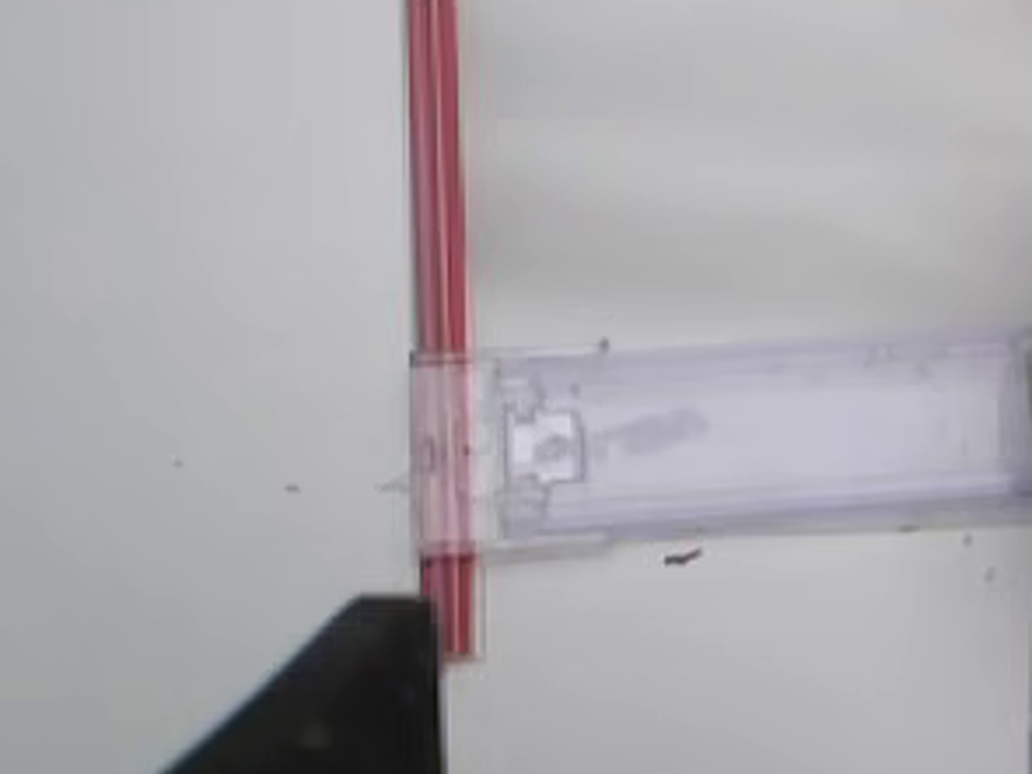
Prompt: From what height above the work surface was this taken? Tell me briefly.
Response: It's 32.6cm up.

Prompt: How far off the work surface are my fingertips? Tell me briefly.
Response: I'd estimate 20.1cm.

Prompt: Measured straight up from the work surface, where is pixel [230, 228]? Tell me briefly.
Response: It's 0.0cm up.

